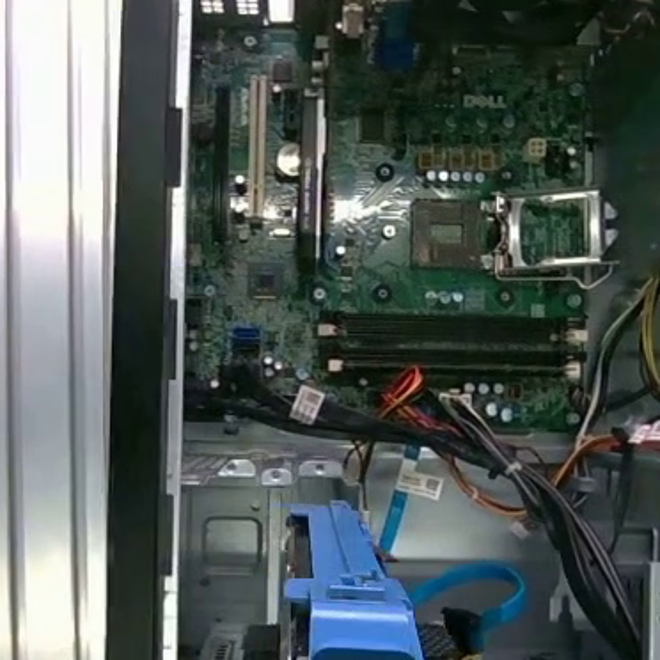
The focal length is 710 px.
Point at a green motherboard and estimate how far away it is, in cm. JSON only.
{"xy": [350, 165], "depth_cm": 43.1}
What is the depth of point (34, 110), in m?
0.445
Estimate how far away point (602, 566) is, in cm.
33.6
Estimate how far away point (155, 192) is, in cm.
27.0
